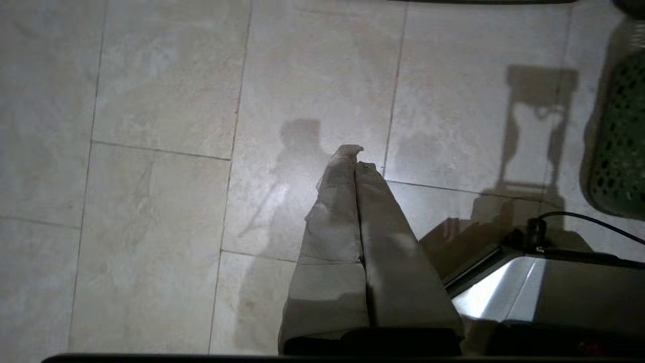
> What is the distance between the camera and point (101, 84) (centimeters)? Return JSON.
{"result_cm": 72.4}
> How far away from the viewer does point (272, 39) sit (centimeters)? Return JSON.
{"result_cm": 70.0}
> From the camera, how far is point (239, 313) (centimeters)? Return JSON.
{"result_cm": 71.4}
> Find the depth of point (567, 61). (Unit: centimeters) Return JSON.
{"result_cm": 66.0}
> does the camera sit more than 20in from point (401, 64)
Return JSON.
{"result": true}
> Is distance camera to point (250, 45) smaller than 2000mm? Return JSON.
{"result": true}
